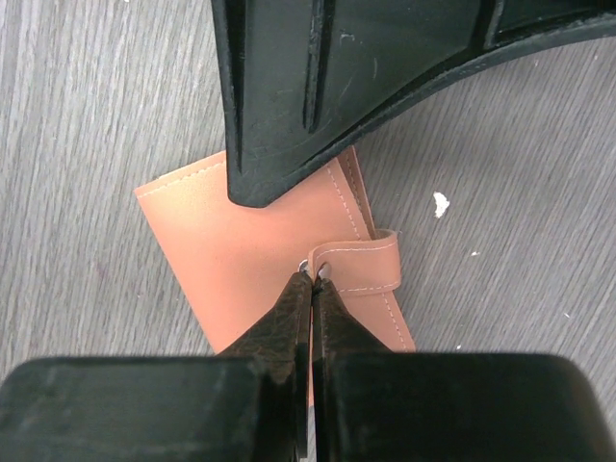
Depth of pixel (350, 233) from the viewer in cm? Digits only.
14.7

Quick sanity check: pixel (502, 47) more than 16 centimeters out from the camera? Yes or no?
No.

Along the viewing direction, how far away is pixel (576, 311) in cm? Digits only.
18.3

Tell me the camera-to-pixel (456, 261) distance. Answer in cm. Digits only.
17.4

